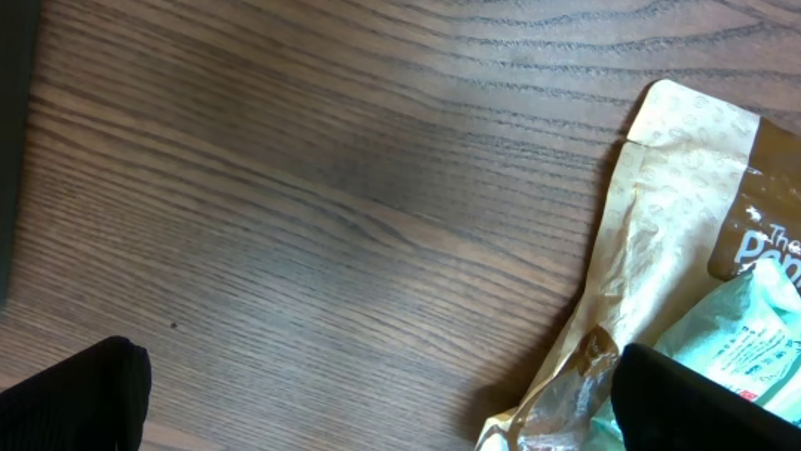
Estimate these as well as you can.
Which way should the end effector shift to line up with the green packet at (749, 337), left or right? right
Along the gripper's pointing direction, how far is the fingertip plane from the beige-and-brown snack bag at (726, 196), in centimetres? 9.8
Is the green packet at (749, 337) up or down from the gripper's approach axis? down
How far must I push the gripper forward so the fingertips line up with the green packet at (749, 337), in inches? 2.0
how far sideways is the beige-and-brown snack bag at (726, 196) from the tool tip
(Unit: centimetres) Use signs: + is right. 13.9
